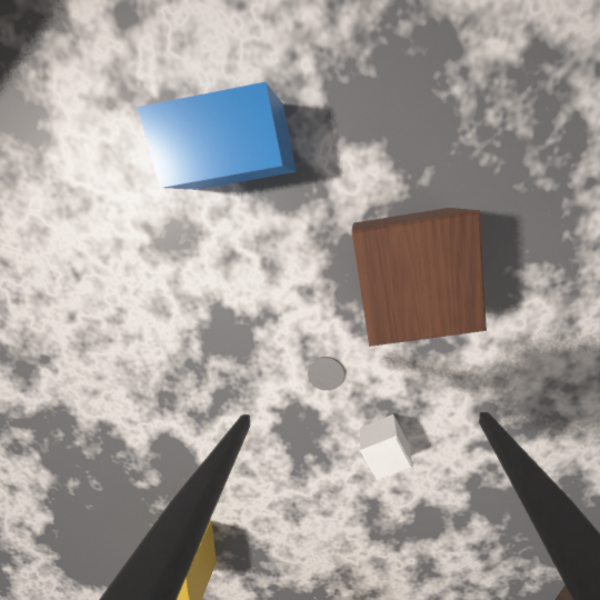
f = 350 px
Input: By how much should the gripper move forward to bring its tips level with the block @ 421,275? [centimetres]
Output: 3.4 cm more.
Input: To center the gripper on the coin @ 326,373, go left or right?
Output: My answer: left.
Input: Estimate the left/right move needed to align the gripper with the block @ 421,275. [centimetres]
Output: My estimate is 2.7 cm right.
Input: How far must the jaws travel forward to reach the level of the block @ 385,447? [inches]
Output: 2.4 in along the approach axis.
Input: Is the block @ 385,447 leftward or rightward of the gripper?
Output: Hmm, right.
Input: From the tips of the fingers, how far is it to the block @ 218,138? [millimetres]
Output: It's 146 mm.
